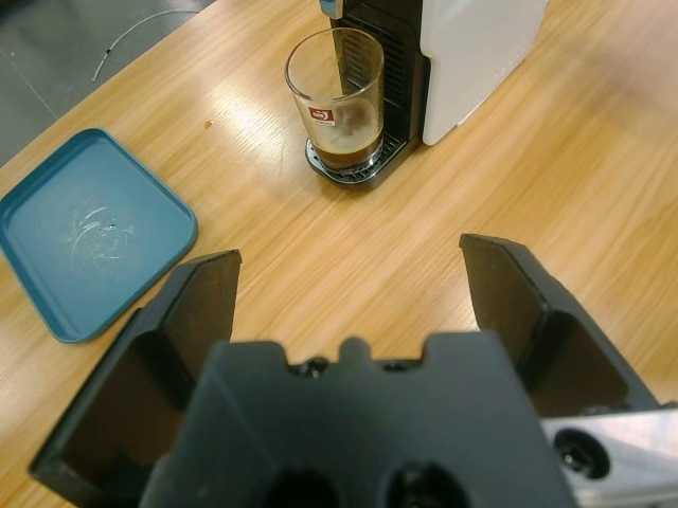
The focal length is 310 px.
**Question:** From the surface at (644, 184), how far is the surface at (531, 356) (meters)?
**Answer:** ~0.311 meters.

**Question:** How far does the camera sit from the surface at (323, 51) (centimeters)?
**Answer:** ~24.3 centimeters.

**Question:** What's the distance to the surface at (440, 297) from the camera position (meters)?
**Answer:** ~0.264 meters.

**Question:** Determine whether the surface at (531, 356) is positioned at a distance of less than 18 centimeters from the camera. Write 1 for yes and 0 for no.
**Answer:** 1

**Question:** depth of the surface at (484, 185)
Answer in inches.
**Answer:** ~11.6 inches.

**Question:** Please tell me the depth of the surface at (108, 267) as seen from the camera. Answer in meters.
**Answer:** ~0.313 meters.

